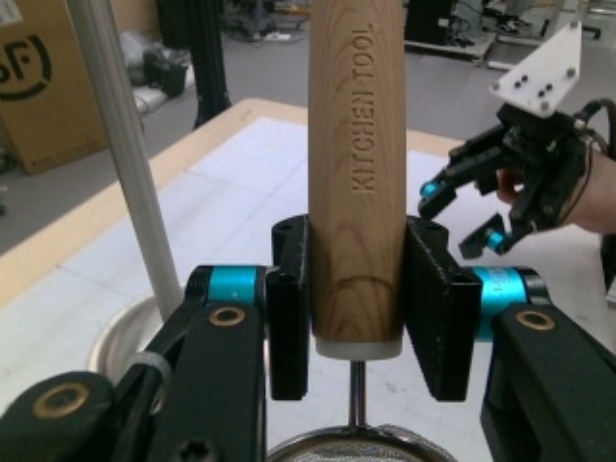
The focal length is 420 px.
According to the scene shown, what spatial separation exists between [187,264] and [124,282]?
0.061 metres

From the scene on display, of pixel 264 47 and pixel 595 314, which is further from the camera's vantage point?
pixel 264 47

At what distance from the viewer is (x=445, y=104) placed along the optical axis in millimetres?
2398

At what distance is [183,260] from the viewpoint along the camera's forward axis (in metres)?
0.431

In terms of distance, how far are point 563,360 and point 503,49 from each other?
384.5 centimetres

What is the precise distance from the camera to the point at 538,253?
44.8 cm

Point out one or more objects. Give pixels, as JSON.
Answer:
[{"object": "mesh ring", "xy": [355, 449]}]

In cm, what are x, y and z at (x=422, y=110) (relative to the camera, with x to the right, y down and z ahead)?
(64.4, -67.6, 233.0)

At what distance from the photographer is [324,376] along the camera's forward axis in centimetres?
33.1

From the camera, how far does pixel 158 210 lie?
265 mm

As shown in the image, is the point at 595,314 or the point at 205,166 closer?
the point at 595,314

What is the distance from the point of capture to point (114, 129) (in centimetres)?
22.3

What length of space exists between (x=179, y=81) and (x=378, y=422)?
2.389m

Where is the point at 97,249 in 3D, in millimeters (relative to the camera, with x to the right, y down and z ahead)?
(-221, 19, 442)

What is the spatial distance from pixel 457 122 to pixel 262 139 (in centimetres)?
185.3

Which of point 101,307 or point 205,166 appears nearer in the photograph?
point 101,307

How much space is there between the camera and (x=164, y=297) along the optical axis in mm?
301

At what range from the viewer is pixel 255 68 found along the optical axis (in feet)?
9.184
